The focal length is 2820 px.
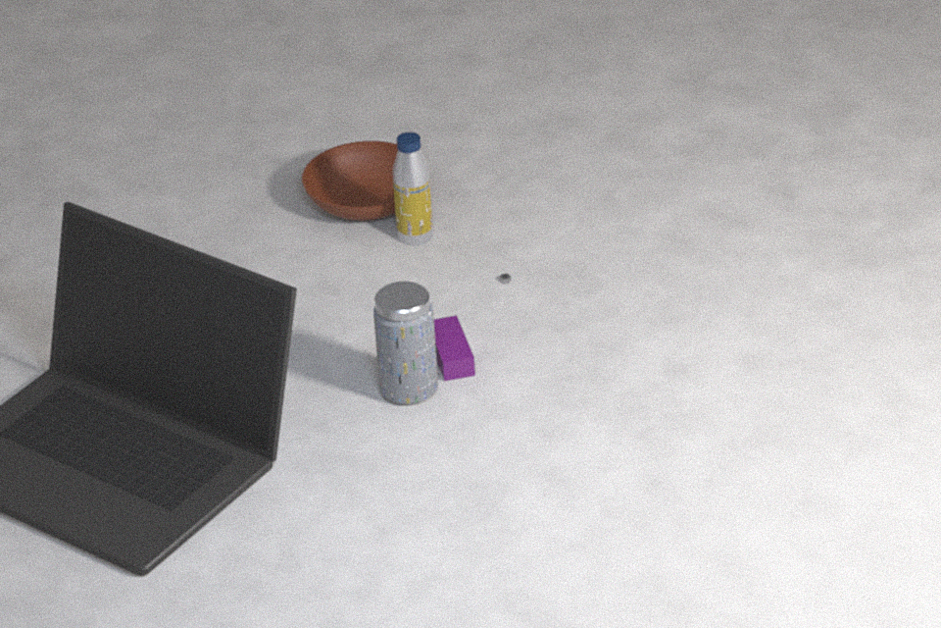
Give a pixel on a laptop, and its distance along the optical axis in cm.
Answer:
(145, 393), 329.3 cm

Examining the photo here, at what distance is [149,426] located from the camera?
3.27 meters

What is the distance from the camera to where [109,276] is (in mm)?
3285

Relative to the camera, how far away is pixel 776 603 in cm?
298.3

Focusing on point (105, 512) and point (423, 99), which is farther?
point (423, 99)

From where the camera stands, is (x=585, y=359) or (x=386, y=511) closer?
(x=386, y=511)

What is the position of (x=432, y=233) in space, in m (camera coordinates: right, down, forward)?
(-0.048, -0.103, 3.582)

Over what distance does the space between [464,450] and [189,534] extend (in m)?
0.33

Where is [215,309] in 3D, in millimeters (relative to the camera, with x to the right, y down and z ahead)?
(-290, -5, 3203)

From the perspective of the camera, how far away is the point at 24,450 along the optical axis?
3.24 m

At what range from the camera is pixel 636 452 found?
10.512 ft

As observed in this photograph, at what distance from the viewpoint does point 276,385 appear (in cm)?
317.6

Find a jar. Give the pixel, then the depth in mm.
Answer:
(405, 342), 3240 mm

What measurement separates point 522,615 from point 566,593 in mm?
57

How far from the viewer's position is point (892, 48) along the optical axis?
3.91 meters

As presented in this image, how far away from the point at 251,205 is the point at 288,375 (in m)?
0.38

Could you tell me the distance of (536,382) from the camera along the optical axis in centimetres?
332.2

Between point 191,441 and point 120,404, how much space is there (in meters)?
0.12

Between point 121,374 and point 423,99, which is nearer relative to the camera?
point 121,374
